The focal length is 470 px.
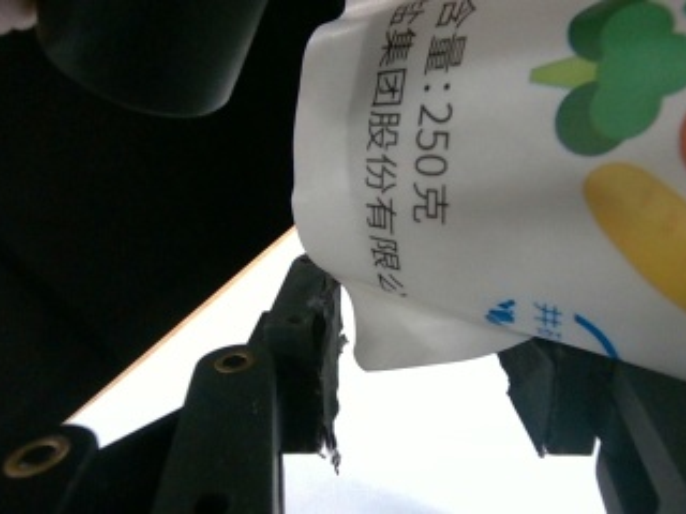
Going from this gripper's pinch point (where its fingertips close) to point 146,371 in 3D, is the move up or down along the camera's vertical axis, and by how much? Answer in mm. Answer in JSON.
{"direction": "down", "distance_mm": 85}

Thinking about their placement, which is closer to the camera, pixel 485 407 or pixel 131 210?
pixel 485 407

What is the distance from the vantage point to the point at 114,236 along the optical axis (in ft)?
3.06

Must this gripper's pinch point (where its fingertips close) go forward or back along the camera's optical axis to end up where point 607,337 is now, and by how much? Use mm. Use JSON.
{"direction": "back", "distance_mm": 51}

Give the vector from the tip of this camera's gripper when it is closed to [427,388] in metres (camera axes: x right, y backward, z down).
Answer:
(0.028, -0.130, 0.063)

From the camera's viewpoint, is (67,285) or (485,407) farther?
(67,285)

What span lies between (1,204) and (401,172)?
100.2 centimetres

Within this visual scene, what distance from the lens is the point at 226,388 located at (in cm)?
6.8

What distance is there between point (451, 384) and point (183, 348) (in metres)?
0.24

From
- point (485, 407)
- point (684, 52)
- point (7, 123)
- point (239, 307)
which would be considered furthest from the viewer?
point (7, 123)

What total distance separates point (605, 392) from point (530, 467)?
13.5 cm

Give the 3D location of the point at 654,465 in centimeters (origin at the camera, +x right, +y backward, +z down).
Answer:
(3.9, -5.5, 2.6)

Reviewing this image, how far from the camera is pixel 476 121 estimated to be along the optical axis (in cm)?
6.1

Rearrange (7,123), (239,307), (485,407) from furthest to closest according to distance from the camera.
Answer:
(7,123) > (239,307) > (485,407)

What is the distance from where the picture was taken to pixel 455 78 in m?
0.06

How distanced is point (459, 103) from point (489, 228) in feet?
0.06

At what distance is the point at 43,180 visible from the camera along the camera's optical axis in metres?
0.87

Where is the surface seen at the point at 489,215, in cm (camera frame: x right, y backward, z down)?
(2.1, -6.4, -0.6)

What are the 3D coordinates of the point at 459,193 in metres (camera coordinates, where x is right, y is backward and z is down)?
(0.017, -0.065, -0.009)

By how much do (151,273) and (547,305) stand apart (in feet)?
3.25

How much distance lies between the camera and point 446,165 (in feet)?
0.21

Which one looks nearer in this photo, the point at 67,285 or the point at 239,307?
the point at 239,307

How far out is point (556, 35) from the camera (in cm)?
5.5

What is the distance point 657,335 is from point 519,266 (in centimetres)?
1.9

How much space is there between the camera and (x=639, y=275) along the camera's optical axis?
0.178 ft

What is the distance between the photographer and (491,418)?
211 mm

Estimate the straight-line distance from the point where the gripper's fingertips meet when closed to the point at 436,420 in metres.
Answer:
0.14
